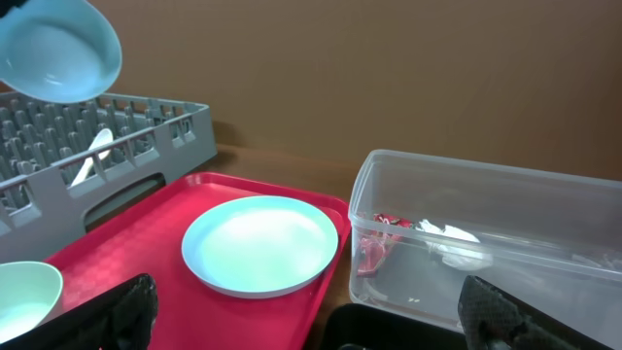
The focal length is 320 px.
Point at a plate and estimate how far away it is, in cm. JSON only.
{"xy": [259, 243], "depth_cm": 39.5}
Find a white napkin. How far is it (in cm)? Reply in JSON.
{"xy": [467, 261], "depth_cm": 25.6}
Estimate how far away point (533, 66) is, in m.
0.48
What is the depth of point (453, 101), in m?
0.53
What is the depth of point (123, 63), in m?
0.72
